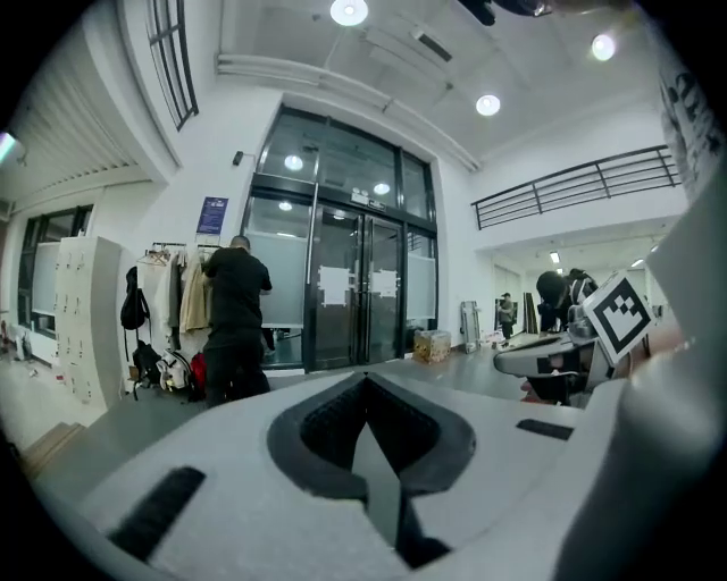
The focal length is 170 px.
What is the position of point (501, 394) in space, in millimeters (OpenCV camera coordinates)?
(1708, 1369, 1586)

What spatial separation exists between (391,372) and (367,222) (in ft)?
8.52

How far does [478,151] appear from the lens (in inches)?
146.55

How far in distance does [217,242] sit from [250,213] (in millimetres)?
755

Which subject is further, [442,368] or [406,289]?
[406,289]

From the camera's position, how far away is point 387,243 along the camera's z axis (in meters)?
3.21

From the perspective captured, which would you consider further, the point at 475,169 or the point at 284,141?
the point at 475,169

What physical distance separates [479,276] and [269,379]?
5.28 m

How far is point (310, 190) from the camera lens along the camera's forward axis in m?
2.45

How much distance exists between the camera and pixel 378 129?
3.08 m

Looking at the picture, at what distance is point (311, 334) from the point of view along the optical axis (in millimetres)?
2429

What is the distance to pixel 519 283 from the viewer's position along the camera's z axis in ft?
21.26

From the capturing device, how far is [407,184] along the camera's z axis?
3721 millimetres

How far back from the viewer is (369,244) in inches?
117.40

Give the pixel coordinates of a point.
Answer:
(366, 380)

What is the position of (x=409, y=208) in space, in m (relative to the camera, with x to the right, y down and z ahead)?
(1.010, -1.796, 3.662)

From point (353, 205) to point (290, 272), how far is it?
1.57 m

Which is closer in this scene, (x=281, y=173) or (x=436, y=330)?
(x=281, y=173)
